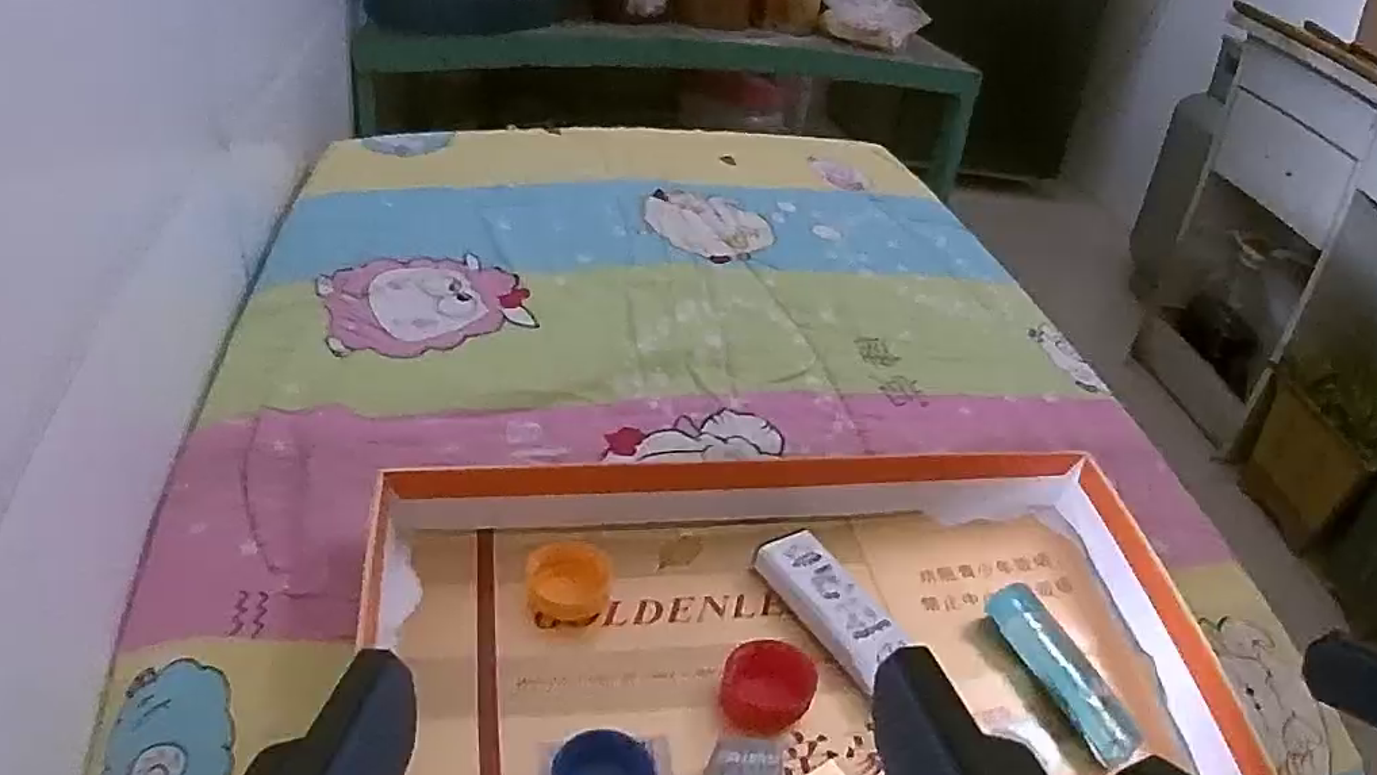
The physical width of the round orange plastic cap at (564, 575) comes out to 0.03 m.
From the viewpoint of this photo, the cartoon-print cloth at (474, 295) is 0.45 m away.
Going straight from the cartoon-print cloth at (474, 295) to the round orange plastic cap at (564, 575) covers 0.21 m.
